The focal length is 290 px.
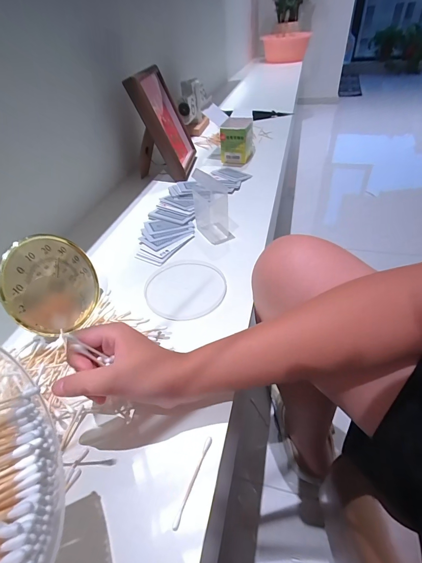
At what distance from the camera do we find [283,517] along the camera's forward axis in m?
0.514

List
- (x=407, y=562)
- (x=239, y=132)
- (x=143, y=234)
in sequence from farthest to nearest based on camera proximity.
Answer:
(x=239, y=132), (x=143, y=234), (x=407, y=562)

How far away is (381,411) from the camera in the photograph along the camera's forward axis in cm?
28.8

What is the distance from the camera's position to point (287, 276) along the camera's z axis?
329mm

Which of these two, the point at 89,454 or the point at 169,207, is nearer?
the point at 89,454

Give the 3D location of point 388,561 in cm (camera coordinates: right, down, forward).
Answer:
(19.2, 30.3, 31.7)

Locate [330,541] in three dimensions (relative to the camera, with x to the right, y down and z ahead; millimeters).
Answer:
(195, 426, 480)

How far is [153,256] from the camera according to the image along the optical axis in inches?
18.96

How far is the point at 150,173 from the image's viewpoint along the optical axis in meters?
0.743

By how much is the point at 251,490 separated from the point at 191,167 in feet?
3.067

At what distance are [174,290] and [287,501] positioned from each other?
17.34 inches

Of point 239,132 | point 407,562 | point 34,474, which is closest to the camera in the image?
point 34,474

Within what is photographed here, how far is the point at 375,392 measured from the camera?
0.937ft

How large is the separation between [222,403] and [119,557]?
139mm

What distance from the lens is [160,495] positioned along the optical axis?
246mm

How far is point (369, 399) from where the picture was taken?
291 millimetres

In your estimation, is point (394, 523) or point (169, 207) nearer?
point (394, 523)

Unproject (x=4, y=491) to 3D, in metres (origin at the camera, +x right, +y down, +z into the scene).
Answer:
(-0.107, 0.109, 0.152)

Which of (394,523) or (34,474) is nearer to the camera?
(34,474)

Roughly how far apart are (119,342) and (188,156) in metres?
0.644

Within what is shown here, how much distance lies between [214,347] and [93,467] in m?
0.154

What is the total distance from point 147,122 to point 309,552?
0.834 meters

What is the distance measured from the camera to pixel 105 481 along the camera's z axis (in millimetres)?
256
